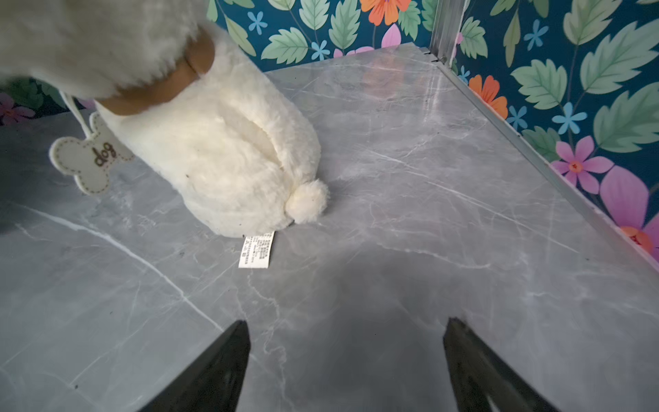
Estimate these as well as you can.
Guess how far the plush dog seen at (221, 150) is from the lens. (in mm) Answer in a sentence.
The plush dog seen at (221, 150) has a depth from the camera of 134 mm.

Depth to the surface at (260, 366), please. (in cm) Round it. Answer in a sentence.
The camera sees the surface at (260, 366) at a depth of 15 cm.

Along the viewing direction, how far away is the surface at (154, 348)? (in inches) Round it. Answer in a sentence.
The distance from the camera to the surface at (154, 348) is 6 in.

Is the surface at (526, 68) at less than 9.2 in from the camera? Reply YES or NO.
NO.

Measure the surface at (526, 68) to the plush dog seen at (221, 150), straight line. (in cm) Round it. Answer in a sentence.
The Euclidean distance from the surface at (526, 68) to the plush dog seen at (221, 150) measures 37 cm.

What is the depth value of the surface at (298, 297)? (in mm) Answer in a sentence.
The surface at (298, 297) is at a depth of 171 mm.

